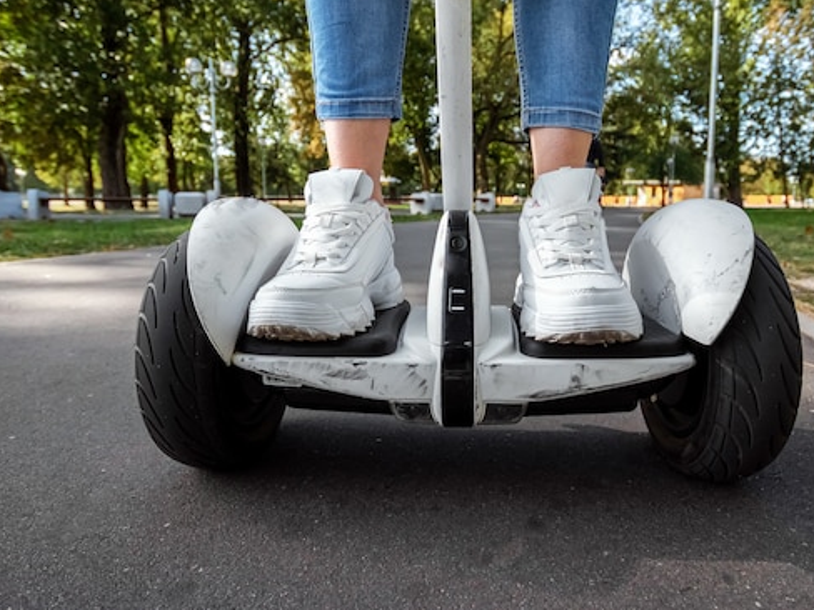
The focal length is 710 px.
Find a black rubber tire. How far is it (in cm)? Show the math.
Pixel: (736, 387)
Edges: (693, 475), (784, 277)
Size in the image = √((784 - 693)² + (475 - 277)²) = 218 px
Physical size ≈ 18.7 cm
Distance from the camera = focal length × physical size / size in the image = 710 × 18.7 / 218 = 60.9 cm
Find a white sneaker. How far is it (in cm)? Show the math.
Pixel: (571, 265)
Edges: (552, 172), (586, 344)
Size in the image = √((586 - 552)² + (344 - 172)²) = 175 px
Physical size ≈ 16.1 cm
Distance from the camera = focal length × physical size / size in the image = 710 × 16.1 / 175 = 65.3 cm
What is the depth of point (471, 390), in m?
0.590
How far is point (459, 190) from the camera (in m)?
0.667
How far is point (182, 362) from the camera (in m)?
0.603
